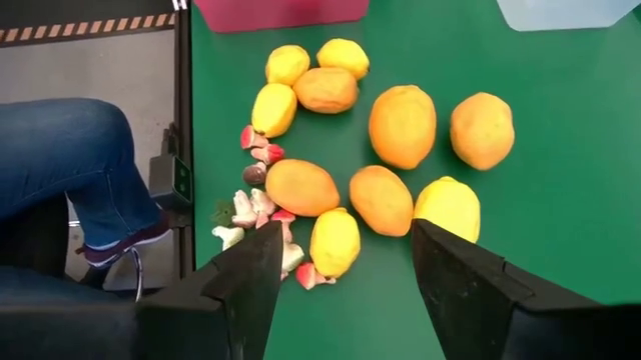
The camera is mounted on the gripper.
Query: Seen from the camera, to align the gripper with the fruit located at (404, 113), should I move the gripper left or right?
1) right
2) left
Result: 1
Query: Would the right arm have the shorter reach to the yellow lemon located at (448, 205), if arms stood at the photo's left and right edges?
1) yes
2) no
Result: 1
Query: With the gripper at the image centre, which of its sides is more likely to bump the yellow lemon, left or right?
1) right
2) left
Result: 1
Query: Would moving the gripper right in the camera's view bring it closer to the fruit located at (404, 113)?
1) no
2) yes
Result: 2
